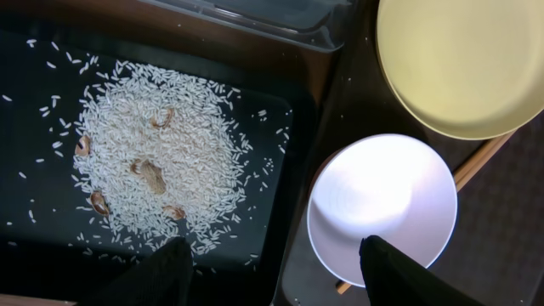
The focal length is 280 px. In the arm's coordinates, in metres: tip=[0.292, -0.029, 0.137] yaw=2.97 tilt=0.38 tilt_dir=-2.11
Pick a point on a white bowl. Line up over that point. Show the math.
White bowl: pixel (384, 194)
Where the gripper would land: (249, 176)
Offset right in the picture: about 0.123 m
Offset up in the picture: about -0.018 m
Picture right, in the arm's axes = (cos(yaw), sin(yaw)) = (cos(2.97), sin(2.97)) = (-0.985, 0.171)
Picture up, in the arm's axes = (-sin(yaw), cos(yaw)) = (-0.171, -0.985)
Move = offset right * picture right + offset up * picture up = 0.123 * (-0.985, 0.171) + (-0.018) * (-0.171, -0.985) = (-0.118, 0.039) m
Target = tip + move = (0.292, -0.029) + (-0.118, 0.039) = (0.174, 0.010) m
Length of the move = sqrt((-0.118)^2 + 0.039^2) = 0.124 m
Already lined up (within 0.02 m)? 0.124 >= 0.02, so no
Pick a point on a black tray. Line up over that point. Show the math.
Black tray: pixel (48, 271)
Where the gripper would land: (249, 176)
Offset right in the picture: about -0.162 m
Offset up in the picture: about -0.075 m
Picture right, in the arm's axes = (cos(yaw), sin(yaw)) = (cos(2.97), sin(2.97)) = (-0.985, 0.171)
Picture up, in the arm's axes = (-sin(yaw), cos(yaw)) = (-0.171, -0.985)
Move = offset right * picture right + offset up * picture up = -0.162 * (-0.985, 0.171) + (-0.075) * (-0.171, -0.985) = (0.172, 0.046) m
Target = tip + move = (0.292, -0.029) + (0.172, 0.046) = (0.464, 0.017) m
Length of the move = sqrt(0.172^2 + 0.046^2) = 0.178 m
Already lined up (within 0.02 m)? 0.178 >= 0.02, so no
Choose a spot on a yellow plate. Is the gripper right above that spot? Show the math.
Yellow plate: pixel (461, 46)
Where the gripper would land: (249, 176)
Offset right in the picture: about 0.189 m
Offset up in the picture: about 0.115 m
Picture right, in the arm's axes = (cos(yaw), sin(yaw)) = (cos(2.97), sin(2.97)) = (-0.985, 0.171)
Picture up, in the arm's axes = (-sin(yaw), cos(yaw)) = (-0.171, -0.985)
Move = offset right * picture right + offset up * picture up = 0.189 * (-0.985, 0.171) + 0.115 * (-0.171, -0.985) = (-0.206, -0.081) m
Target = tip + move = (0.292, -0.029) + (-0.206, -0.081) = (0.086, -0.110) m
Length of the move = sqrt((-0.206)^2 + (-0.081)^2) = 0.221 m
Lined up (within 0.02 m)? 0.221 >= 0.02, so no
